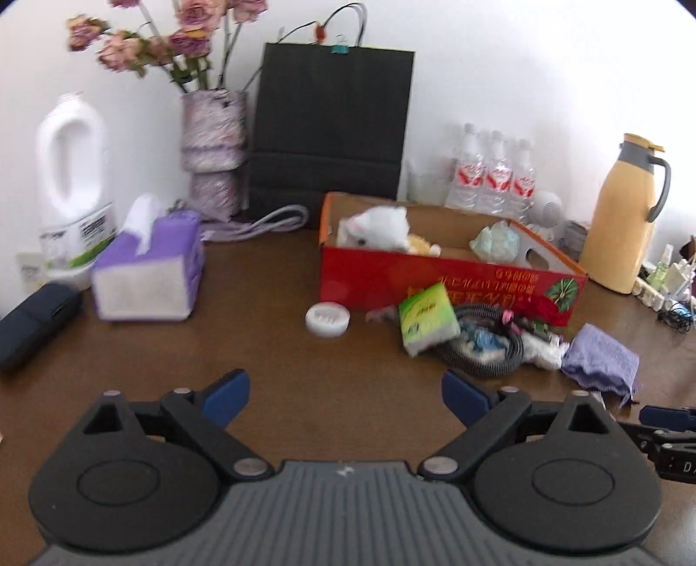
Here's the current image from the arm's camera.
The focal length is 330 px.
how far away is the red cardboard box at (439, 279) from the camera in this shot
About 310 mm.
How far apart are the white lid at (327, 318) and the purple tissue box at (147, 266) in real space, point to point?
About 173 mm.
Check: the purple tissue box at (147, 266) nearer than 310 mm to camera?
Yes.
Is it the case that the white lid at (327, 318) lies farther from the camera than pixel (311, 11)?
No.
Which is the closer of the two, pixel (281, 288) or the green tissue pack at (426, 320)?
The green tissue pack at (426, 320).
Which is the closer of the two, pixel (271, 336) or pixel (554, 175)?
Pixel (271, 336).
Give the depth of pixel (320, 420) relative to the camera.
About 208 mm.
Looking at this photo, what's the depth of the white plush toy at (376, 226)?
About 291 mm.
